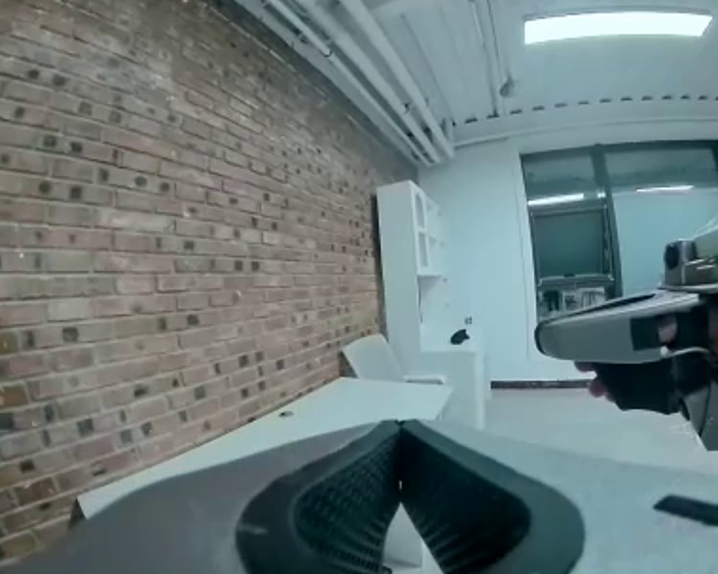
**Question:** How far is point (463, 76) from where the picture was taken (centimetres)? Format: JSON
**Answer:** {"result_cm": 205}

**Question:** Based on this photo, what's the distance between point (324, 425) and point (197, 419) (centimetres)? Format: JSON
**Answer:** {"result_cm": 43}

**Question:** What's the difference between how far point (578, 76) is and how far point (197, 419) is from the camera (centimetres)? Format: JSON
**Answer:** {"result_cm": 94}

**Question:** Compare the depth of point (614, 201) and point (324, 425). Which is farther? Format: JSON
**Answer:** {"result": "point (614, 201)"}

